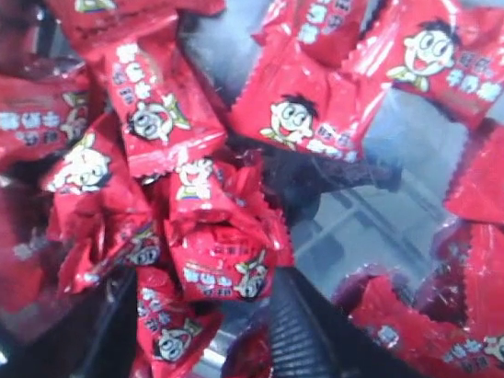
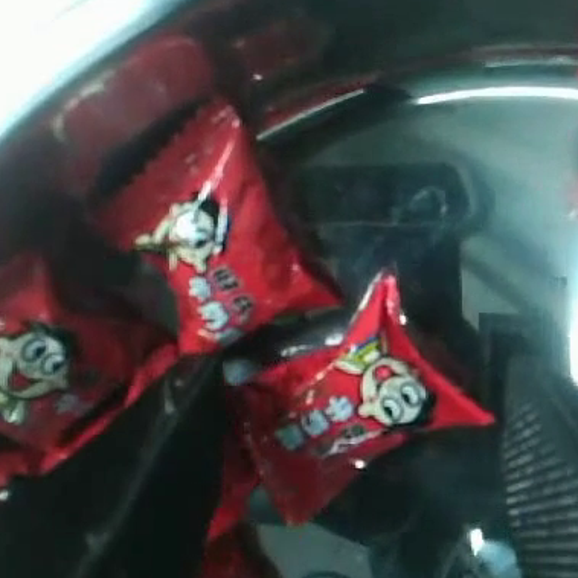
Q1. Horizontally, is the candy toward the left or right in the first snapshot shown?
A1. left

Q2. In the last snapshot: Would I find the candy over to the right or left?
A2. left

